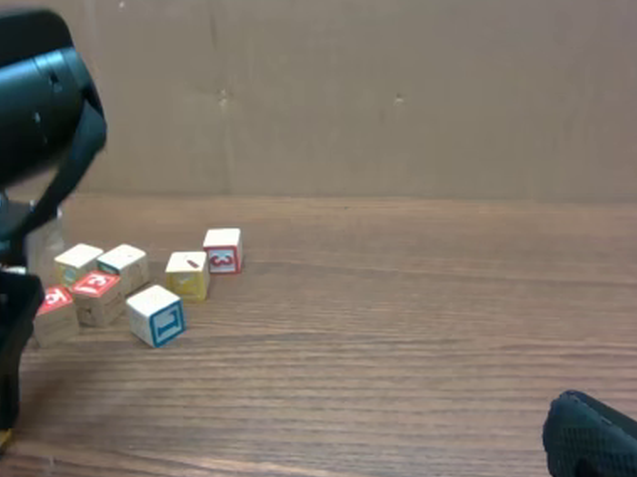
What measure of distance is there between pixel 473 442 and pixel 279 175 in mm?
386

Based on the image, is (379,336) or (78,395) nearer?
(78,395)

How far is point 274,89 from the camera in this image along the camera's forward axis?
58.0 cm

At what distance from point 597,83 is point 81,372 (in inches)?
21.05

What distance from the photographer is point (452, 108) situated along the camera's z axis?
57.2 cm

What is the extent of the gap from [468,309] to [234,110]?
33.0cm

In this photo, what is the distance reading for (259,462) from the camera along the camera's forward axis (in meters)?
0.310

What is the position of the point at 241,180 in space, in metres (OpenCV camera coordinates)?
(-0.092, -0.069, 0.637)

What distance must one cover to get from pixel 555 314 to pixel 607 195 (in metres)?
0.243

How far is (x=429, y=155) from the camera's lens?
599 mm

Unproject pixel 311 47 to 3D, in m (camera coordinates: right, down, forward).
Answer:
(-0.007, -0.197, 0.555)

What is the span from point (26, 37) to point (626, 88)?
1.790 feet

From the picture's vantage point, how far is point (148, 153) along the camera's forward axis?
0.633 metres

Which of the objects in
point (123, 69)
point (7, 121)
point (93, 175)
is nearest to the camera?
point (7, 121)

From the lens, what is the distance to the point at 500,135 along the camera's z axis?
22.92 inches

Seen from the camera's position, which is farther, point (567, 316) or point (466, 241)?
point (466, 241)

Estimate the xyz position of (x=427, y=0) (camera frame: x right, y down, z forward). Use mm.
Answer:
(105, -230, 525)

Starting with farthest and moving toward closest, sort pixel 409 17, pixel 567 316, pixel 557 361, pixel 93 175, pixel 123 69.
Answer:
1. pixel 93 175
2. pixel 123 69
3. pixel 409 17
4. pixel 567 316
5. pixel 557 361

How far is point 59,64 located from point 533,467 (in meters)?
0.308

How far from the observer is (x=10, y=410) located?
0.969 feet

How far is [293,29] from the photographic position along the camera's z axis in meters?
0.548

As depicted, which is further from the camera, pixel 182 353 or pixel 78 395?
pixel 182 353

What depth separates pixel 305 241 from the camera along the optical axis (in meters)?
0.541
